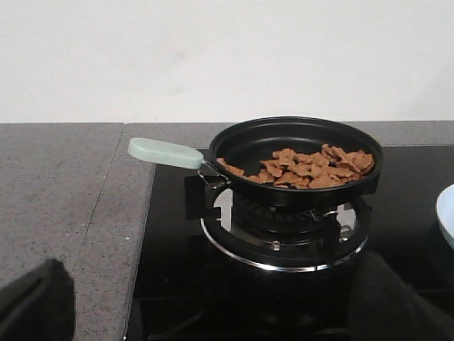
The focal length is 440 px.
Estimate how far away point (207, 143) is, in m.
0.642
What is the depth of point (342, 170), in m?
0.417
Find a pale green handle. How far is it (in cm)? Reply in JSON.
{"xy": [156, 151], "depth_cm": 36.1}
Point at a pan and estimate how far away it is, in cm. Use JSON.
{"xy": [248, 142], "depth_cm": 48.4}
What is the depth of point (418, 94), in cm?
69.9
